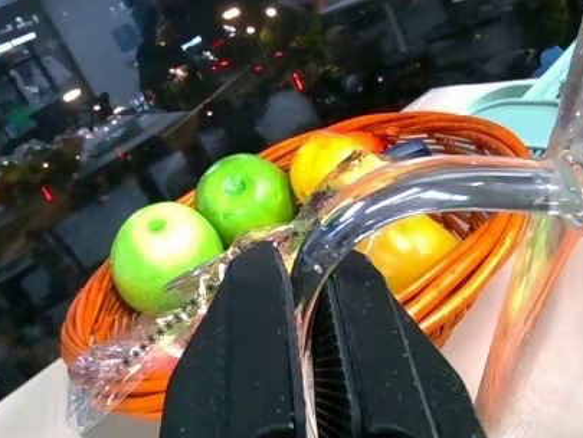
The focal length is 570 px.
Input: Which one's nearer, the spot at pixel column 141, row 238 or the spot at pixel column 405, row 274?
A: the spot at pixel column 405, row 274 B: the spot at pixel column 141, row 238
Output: A
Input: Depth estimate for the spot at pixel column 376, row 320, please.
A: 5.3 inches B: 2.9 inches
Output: B
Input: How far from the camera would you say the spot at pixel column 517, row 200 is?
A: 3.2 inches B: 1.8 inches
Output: A
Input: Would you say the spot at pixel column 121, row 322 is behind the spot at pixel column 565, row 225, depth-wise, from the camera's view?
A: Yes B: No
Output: A
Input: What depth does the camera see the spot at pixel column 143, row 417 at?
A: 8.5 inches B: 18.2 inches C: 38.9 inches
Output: A
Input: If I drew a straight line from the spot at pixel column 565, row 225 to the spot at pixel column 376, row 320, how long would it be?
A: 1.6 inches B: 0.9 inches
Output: A
